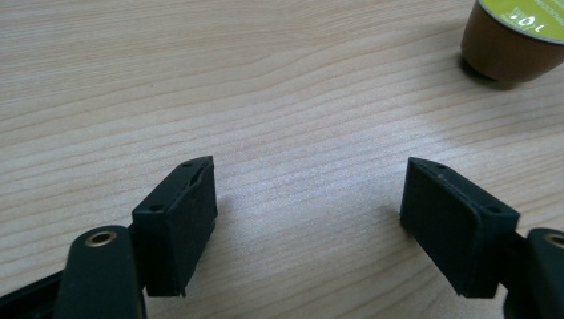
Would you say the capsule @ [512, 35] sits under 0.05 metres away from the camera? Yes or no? no
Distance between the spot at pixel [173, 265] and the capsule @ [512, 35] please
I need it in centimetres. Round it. It comes to 14 centimetres.
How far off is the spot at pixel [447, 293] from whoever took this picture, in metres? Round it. Somewhere near 0.09 metres.
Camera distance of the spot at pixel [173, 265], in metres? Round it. Approximately 0.06 metres.
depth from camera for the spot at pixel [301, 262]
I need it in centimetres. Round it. Estimated at 10 centimetres.
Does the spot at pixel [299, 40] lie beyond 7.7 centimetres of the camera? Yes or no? yes
